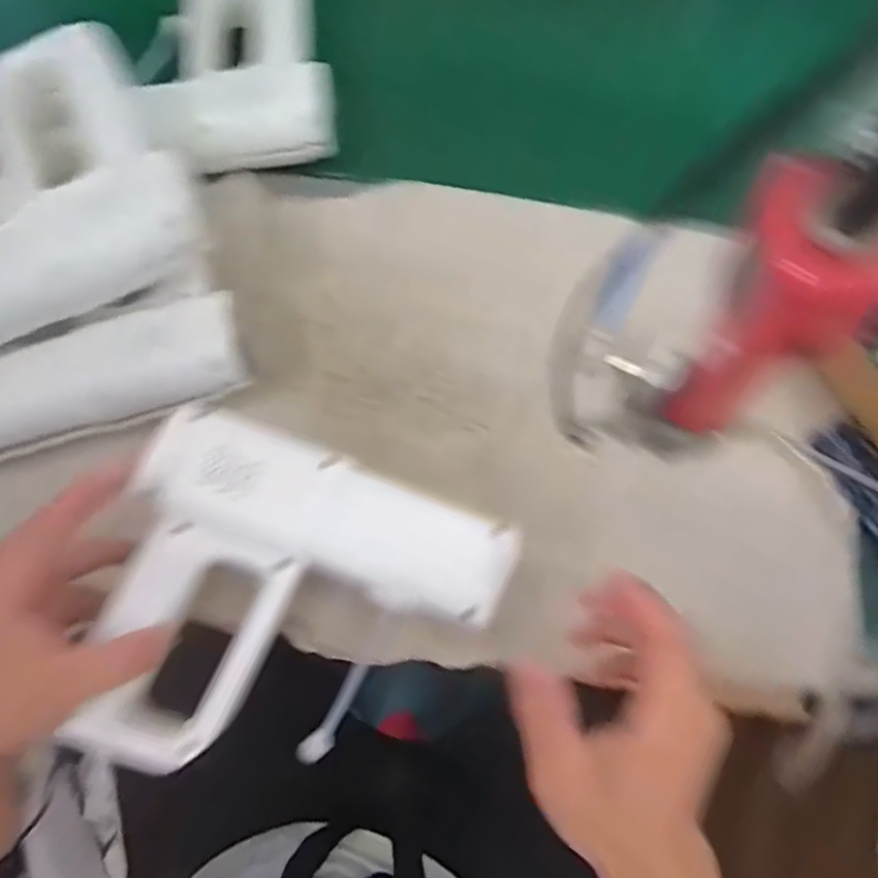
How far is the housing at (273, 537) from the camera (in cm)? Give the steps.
Edges: (130, 482), (491, 619)
True size: about 20.4 cm
Size in the image = sqrt((491 - 130)^2 + (619 - 482)^2) = 386 px
Focal length: about 710 px
Depth = focal length * true size / size in the image = 710 * 20.4 / 386 = 37.5 cm
